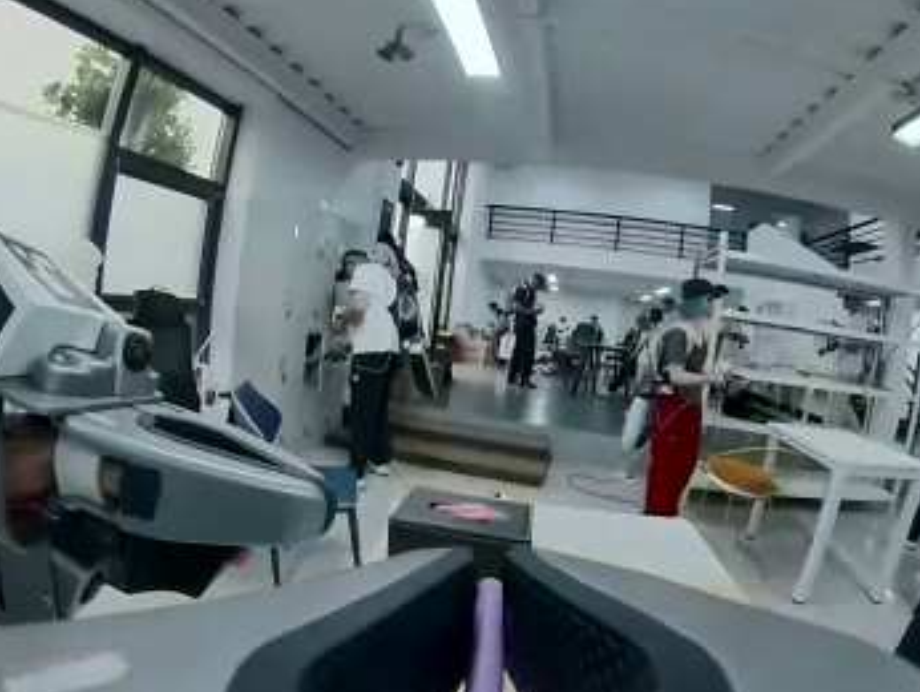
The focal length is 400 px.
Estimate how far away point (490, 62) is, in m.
1.78
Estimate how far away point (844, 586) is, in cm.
166.6
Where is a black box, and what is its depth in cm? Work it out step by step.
Position in the image: (432, 520)
Edges: (392, 521), (528, 544)
Apparent span = sqrt((528 - 392)^2 + (544 - 521)^2) = 138 px
Real span: about 19.5 cm
Distance = focal length * real span / apparent span = 400 * 19.5 / 138 = 56.5 cm
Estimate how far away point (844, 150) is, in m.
2.20
